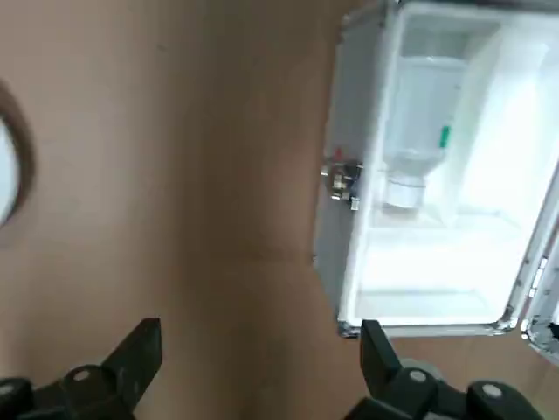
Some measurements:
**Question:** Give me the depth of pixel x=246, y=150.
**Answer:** 0.334 meters.

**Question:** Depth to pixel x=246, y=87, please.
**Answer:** 0.313 meters.

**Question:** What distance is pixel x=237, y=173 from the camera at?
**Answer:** 0.341 meters.

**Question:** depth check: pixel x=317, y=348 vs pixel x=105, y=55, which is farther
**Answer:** Pixel x=317, y=348.

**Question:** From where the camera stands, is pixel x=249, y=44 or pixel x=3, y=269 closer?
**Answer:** Pixel x=249, y=44.

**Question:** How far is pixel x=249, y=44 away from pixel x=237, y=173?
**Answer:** 0.119 meters.

